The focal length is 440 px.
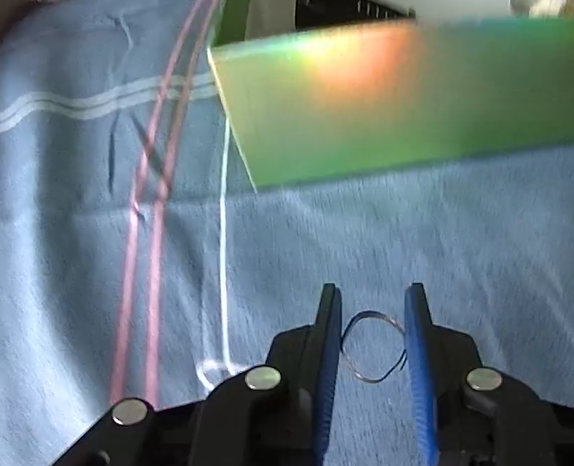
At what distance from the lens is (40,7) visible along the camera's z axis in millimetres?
397

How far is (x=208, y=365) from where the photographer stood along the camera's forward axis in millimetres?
155

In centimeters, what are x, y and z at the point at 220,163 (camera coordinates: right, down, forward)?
(-3.3, -3.3, 21.0)

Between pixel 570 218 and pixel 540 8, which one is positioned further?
pixel 540 8

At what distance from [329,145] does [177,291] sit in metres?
0.086

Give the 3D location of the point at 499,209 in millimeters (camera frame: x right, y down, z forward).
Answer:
(87, -8, 165)

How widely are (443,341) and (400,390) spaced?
0.176ft

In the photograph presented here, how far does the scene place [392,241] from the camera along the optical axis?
0.550ft

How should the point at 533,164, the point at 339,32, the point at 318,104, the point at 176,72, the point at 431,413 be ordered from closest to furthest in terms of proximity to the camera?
the point at 431,413 < the point at 339,32 < the point at 318,104 < the point at 533,164 < the point at 176,72

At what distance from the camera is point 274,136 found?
16.6 centimetres

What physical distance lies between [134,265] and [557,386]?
0.571 feet

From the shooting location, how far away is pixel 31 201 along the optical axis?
0.220 metres

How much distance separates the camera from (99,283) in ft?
0.602

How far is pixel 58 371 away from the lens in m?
0.162

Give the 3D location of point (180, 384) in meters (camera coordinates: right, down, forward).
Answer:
(-0.041, 0.056, 0.152)

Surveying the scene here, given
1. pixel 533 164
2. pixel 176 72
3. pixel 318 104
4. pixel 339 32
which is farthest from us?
pixel 176 72

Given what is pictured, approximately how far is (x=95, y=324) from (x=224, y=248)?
66 millimetres

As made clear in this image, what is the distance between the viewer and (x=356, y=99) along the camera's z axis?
0.151m

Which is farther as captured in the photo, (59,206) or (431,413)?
(59,206)

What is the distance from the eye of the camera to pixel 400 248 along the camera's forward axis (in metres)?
0.165

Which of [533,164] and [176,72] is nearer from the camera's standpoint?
[533,164]

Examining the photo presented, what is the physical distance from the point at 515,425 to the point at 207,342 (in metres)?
0.120
